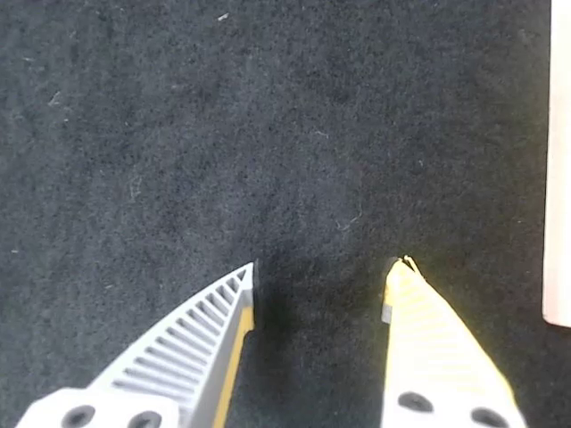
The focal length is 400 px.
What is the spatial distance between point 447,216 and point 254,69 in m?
0.08

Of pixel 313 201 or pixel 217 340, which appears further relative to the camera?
pixel 313 201

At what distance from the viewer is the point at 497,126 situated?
0.13 metres

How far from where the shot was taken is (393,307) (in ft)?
0.34

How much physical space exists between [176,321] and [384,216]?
0.07 metres

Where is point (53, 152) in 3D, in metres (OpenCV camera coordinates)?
(-0.074, -0.019, 0.136)

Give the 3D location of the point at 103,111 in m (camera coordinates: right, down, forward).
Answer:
(-0.058, -0.033, 0.137)

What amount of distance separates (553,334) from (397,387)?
3.30 inches

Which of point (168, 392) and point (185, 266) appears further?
point (185, 266)

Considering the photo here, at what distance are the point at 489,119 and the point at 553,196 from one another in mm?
32

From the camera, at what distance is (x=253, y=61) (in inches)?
5.37

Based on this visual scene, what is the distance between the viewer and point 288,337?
5.12 inches

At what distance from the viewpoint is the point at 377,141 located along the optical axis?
0.13 m

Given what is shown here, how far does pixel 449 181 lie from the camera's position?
0.433ft

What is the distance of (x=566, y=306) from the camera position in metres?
0.13

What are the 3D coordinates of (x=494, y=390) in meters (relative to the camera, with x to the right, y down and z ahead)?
(0.040, 0.033, 0.075)

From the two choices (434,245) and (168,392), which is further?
(434,245)

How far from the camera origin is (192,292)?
0.13 metres

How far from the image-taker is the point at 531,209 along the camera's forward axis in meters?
0.13

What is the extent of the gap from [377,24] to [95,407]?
13.3 centimetres

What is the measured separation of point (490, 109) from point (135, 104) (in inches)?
4.62
